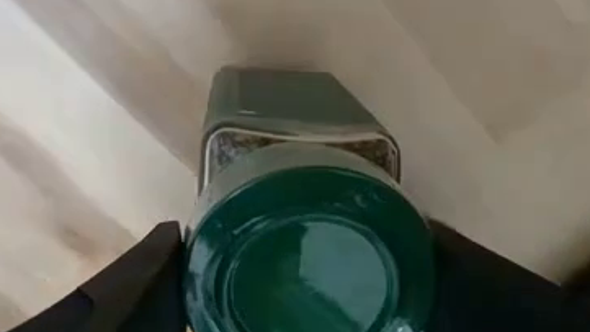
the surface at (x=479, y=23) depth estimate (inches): 8
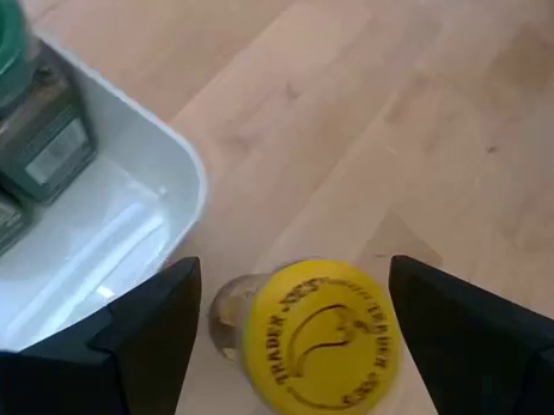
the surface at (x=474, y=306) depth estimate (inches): 3
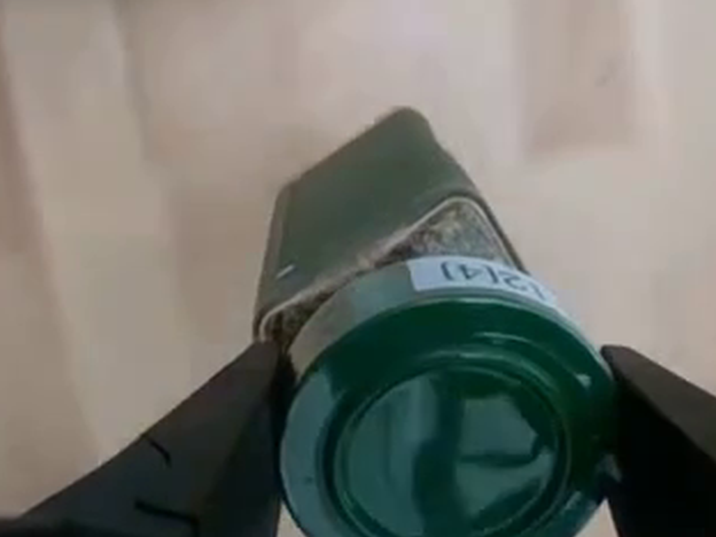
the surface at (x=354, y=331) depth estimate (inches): 3
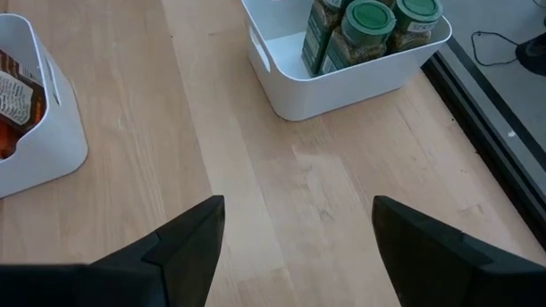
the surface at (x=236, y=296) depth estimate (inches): 10
